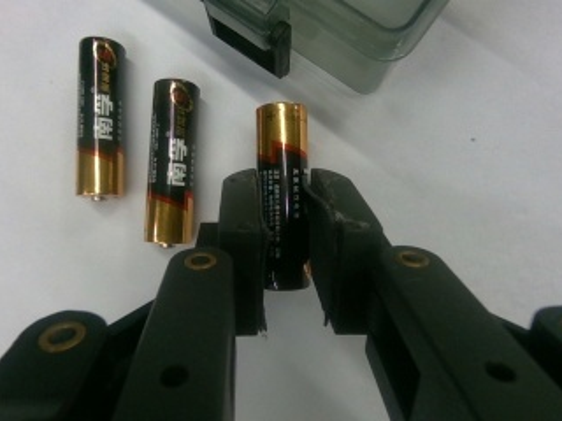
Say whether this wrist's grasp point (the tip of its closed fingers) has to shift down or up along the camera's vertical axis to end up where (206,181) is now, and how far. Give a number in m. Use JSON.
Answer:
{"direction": "up", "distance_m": 0.018}

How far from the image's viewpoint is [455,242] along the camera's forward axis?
0.378 ft

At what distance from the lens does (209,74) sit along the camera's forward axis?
4.80 inches

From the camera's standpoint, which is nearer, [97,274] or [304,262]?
[304,262]

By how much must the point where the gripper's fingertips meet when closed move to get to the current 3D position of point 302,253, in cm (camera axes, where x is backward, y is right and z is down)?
(1.7, 0.4, 0.2)

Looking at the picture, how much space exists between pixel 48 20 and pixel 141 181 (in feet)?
0.221

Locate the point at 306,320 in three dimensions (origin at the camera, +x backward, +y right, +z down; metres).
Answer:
(-0.117, 0.008, 0.033)

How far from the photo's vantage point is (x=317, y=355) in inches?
4.57

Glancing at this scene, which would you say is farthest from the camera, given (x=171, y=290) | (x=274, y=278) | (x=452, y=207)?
(x=452, y=207)

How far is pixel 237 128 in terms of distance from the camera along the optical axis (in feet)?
0.396

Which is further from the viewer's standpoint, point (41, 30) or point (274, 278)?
point (41, 30)

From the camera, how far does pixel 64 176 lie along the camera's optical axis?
4.88 inches

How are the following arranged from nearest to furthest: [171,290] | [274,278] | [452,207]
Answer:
[171,290]
[274,278]
[452,207]

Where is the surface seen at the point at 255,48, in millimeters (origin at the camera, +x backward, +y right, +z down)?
(-105, -7, -45)

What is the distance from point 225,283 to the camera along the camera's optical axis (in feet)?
0.218

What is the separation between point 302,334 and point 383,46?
0.268ft

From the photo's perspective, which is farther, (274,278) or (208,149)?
(208,149)

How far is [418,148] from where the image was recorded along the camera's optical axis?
11.7 cm

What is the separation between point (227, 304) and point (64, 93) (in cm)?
10.7

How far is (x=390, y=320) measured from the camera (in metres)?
0.071

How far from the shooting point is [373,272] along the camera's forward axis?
0.076 metres

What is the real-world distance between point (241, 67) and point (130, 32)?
40mm

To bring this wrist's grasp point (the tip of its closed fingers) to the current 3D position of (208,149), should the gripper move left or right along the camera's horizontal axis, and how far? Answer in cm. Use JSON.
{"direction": "left", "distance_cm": 2.5}

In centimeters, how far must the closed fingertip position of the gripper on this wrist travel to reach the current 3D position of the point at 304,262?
1.7

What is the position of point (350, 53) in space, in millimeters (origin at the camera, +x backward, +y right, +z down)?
(-91, 16, -37)

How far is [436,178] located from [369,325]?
0.056 m

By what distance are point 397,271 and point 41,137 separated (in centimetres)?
12.3
